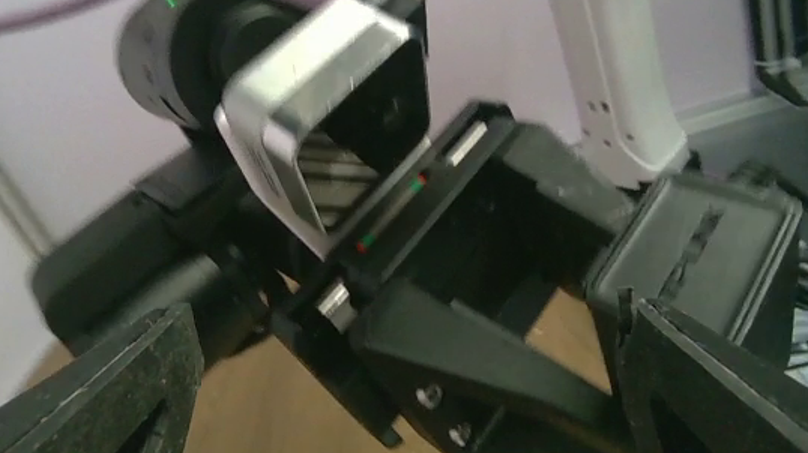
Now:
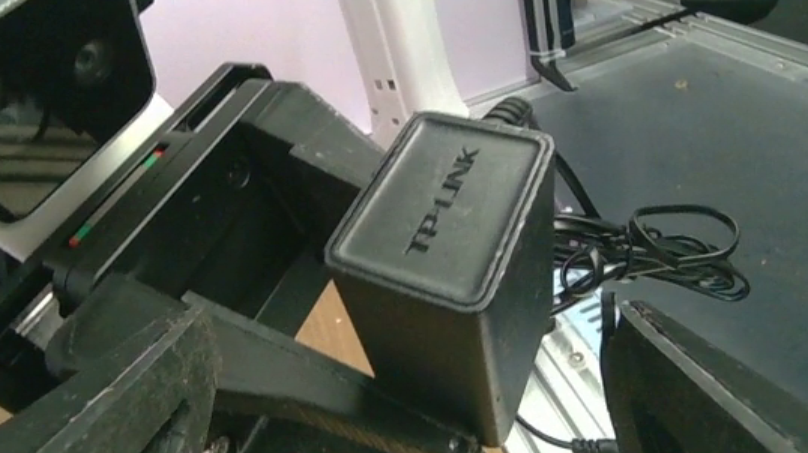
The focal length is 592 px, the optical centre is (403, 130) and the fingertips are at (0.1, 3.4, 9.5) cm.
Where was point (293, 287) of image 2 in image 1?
[523, 301]
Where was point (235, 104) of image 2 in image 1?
[486, 141]
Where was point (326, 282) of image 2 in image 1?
[549, 300]
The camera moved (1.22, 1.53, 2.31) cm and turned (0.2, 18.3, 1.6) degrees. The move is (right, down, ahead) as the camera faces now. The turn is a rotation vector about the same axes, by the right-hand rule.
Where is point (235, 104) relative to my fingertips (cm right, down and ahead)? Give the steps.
In image 1: (486, 141)
Lens distortion: small
Corrected for the turn = (486, 141) rotated by (-0.2, -18.3, -1.6) degrees = (296, 144)
Disparity in x = 296 - 235 = 61 px
Pixels from centre = 296 - 403 = -107 px
Depth = (focal length × move right - pixels from centre × move ahead) / disparity = (592 × 1.22 - (-107) × 2.31) / 61 = (722.24 - (-247.17)) / 61 = 969.41 / 61 = 15.9 cm
Right of the camera = (x - centre x) × depth / focal length = (235 - 403) × 15.9 / 592 = -4.5 cm
Down from the camera = (y - centre y) × depth / focal length = (104 - 130) × 15.9 / 592 = -0.7 cm
From the fingertips = (right, down, depth) - fingertips = (-4.5, -0.7, 15.9) - (0.1, 3.4, 9.5) = (-4.6, -4.1, 6.4) cm
Between the fingers? no
